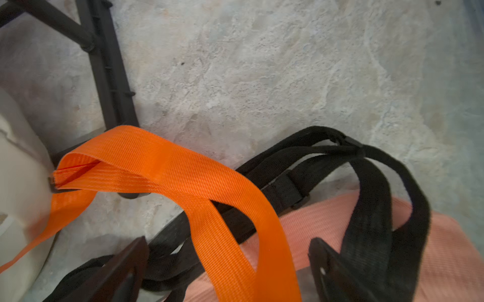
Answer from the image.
- the strap seen at (126, 160) side relative to gripper (left/right): left
- the strap seen at (126, 160) camera distance (inches): 5.9
- Camera frame vertical offset sign from the gripper axis for the strap seen at (126, 160): up
